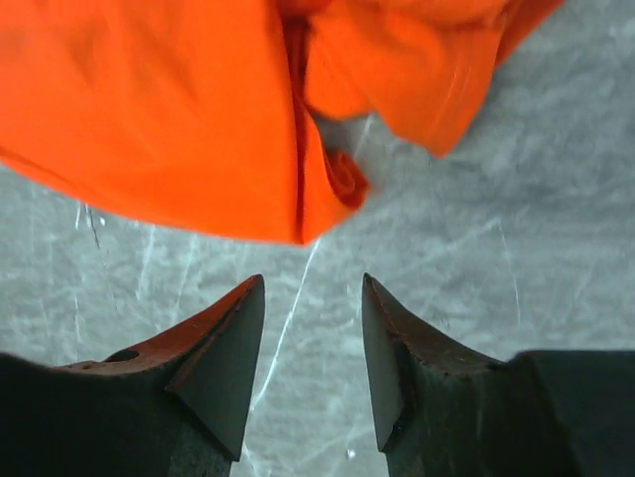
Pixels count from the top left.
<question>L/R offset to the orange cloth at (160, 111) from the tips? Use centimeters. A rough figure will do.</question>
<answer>For the orange cloth at (160, 111): 8 cm left.</answer>
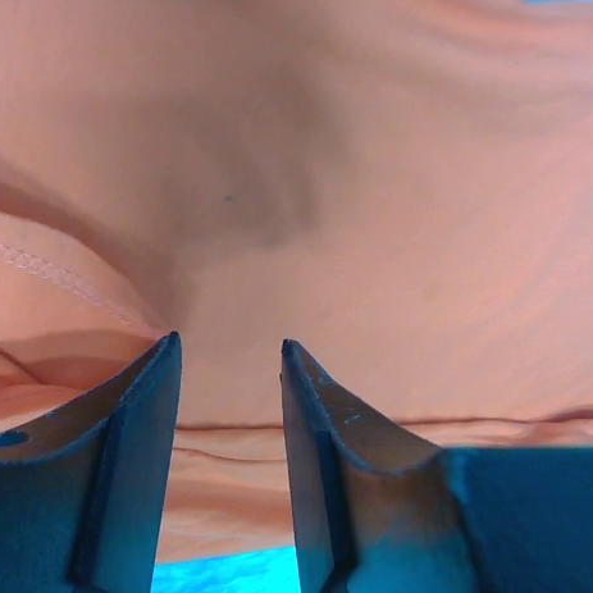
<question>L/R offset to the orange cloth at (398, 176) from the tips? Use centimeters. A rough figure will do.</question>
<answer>For the orange cloth at (398, 176): 6 cm right.</answer>
